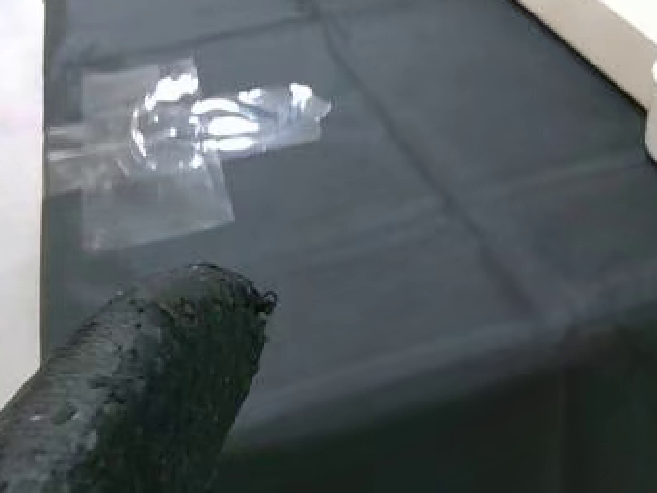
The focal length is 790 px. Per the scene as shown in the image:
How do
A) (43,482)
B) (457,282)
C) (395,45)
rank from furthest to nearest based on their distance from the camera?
(395,45) → (457,282) → (43,482)

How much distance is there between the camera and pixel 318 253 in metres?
0.28

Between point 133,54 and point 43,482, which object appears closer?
point 43,482

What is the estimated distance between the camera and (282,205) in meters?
0.31

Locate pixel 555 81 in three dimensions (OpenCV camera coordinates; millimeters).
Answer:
(110, -80, 364)

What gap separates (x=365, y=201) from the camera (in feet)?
1.00

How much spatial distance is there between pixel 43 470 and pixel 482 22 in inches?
15.73

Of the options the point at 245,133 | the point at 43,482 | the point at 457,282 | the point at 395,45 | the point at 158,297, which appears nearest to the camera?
the point at 43,482

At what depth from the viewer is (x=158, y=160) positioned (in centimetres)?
34.1

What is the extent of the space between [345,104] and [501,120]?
2.90 inches

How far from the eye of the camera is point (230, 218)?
306 millimetres

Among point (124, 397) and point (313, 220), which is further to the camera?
point (313, 220)

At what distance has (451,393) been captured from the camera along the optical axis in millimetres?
238

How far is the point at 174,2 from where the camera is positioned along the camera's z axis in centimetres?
47.6

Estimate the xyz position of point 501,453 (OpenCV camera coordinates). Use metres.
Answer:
(0.058, 0.069, 0.256)

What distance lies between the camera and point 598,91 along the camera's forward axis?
1.161 feet

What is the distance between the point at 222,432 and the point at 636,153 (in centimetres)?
26.8

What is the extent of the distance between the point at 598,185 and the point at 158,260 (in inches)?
6.64

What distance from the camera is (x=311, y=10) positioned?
45.1 cm

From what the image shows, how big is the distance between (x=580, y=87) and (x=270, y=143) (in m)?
0.15

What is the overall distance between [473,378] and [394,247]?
63 millimetres

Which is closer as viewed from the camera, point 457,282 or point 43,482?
point 43,482

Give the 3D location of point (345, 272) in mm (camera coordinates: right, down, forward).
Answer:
(7, 9, 275)
